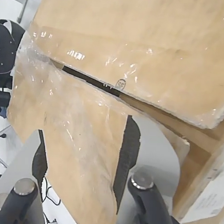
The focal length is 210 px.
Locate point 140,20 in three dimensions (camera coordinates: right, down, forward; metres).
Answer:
(0.019, -0.065, 0.162)

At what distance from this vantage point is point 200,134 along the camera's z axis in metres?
0.126

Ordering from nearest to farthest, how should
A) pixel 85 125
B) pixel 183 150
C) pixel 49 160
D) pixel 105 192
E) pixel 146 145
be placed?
pixel 146 145, pixel 183 150, pixel 105 192, pixel 85 125, pixel 49 160

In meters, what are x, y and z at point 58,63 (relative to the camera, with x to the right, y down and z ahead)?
(-0.060, -0.054, 0.239)

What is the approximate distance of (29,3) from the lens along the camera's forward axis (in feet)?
7.596

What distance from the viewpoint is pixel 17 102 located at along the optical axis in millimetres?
316

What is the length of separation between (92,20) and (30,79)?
127mm

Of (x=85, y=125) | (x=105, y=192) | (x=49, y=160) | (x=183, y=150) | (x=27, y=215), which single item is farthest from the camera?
(x=49, y=160)

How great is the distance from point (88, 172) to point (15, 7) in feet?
9.510

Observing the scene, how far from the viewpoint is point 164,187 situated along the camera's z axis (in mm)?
88

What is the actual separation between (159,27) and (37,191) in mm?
125

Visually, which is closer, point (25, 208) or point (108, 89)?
point (25, 208)

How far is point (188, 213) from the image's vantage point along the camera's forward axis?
13.9 cm

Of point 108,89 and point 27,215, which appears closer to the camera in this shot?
point 27,215

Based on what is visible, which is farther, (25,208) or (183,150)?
(183,150)

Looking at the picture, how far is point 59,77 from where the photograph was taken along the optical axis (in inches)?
8.91

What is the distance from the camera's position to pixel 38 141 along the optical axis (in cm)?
10.9

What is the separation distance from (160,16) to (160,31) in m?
0.012

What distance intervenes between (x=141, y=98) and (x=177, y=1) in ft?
0.213

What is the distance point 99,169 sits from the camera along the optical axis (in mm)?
162

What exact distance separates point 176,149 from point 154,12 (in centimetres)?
9.5

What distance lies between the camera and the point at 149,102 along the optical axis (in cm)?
13.5

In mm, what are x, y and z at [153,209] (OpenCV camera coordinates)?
(15, 34, 74)
